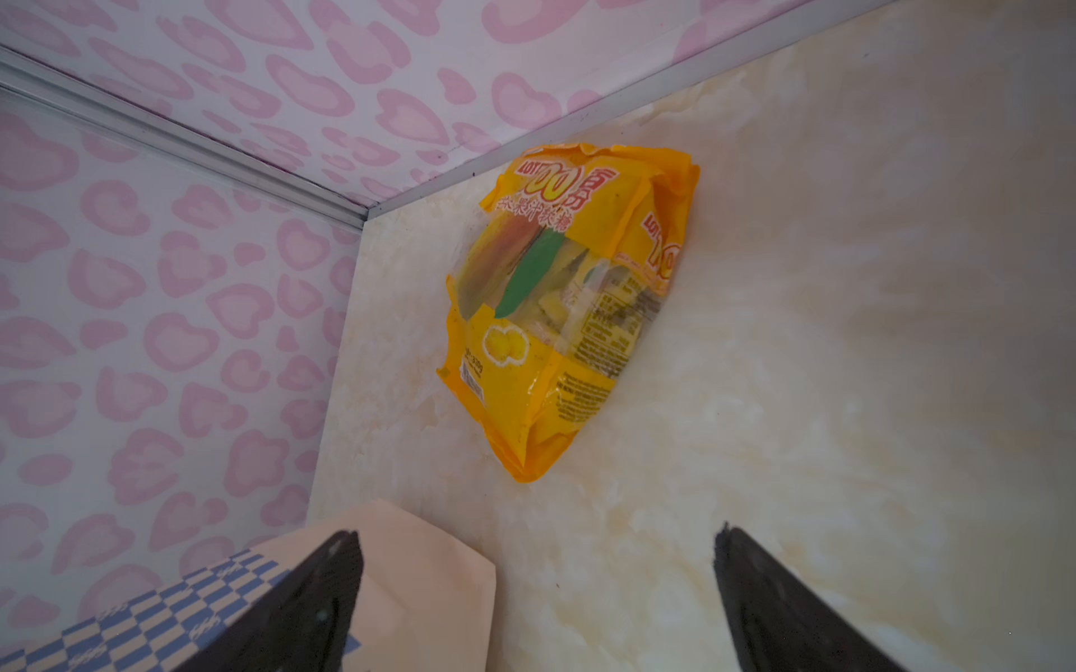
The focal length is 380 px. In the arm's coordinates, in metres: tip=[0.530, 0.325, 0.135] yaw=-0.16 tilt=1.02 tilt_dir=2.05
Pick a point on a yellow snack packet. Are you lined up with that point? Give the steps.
Yellow snack packet: pixel (558, 283)
Spot straight below the gripper: (707, 507)
Error right in the image ≈ -0.038 m
Error up in the image ≈ 0.100 m
Image right, in the arm's axes = (cos(yaw), sin(yaw)) = (cos(-0.16), sin(-0.16)) = (0.987, -0.159)
Image up, in the arm's axes = (-sin(yaw), cos(yaw)) = (0.159, 0.987)
Move = error right · image right + error up · image up = -0.038 · (0.987, -0.159) + 0.100 · (0.159, 0.987) = (-0.022, 0.105) m
New position = tip + move = (0.530, 0.325) + (-0.022, 0.105) = (0.508, 0.430) m
Length of the move = √((-0.022)² + 0.105²) = 0.107 m
Lined up (within 0.02 m)? 0.107 ≥ 0.02, so no
